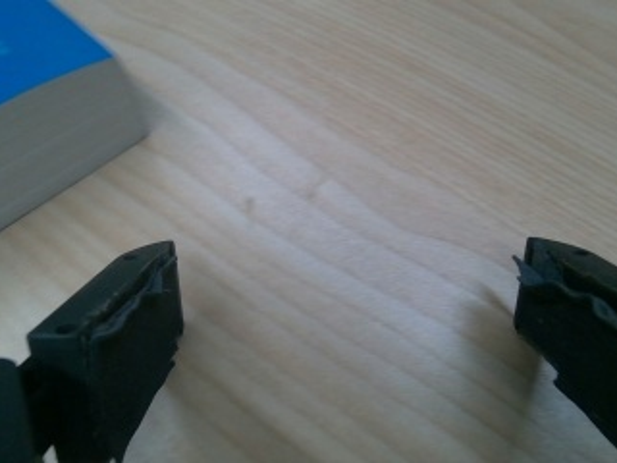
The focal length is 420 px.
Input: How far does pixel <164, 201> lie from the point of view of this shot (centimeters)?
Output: 12.0 cm
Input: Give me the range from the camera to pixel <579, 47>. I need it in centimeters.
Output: 15.1 cm
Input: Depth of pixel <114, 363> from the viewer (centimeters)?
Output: 6.3 cm
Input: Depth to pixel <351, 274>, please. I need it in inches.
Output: 4.3 in
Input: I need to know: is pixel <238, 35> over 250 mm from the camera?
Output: no
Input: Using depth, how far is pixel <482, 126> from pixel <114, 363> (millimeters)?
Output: 122 mm
